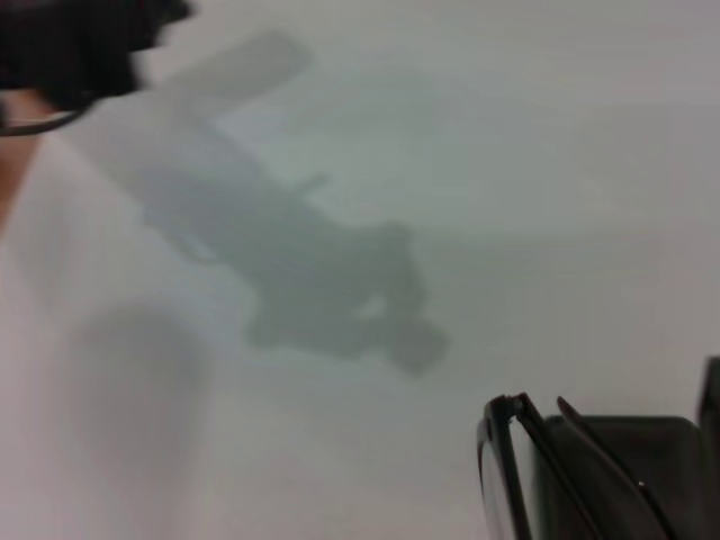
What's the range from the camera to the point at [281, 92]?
It's roughly 41.0cm from the lens.
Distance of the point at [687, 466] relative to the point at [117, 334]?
The distance is about 25.8cm.
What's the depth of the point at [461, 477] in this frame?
I'd estimate 28.8cm.
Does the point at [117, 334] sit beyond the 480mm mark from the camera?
No
